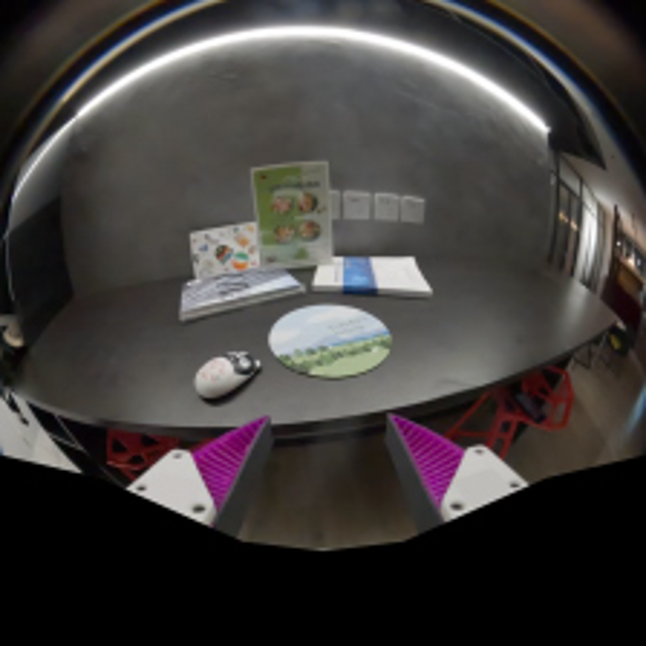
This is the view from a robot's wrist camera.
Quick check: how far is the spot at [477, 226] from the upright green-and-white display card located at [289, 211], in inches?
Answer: Roughly 29.5 inches.
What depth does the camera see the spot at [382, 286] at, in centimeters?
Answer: Close to 59.9 centimeters.
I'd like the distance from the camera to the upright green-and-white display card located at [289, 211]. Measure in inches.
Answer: About 25.9 inches.
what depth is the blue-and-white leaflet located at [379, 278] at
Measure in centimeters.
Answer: I'd estimate 64.1 centimeters.
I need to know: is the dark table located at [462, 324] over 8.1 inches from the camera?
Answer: Yes.
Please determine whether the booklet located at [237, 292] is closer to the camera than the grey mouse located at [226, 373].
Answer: No.
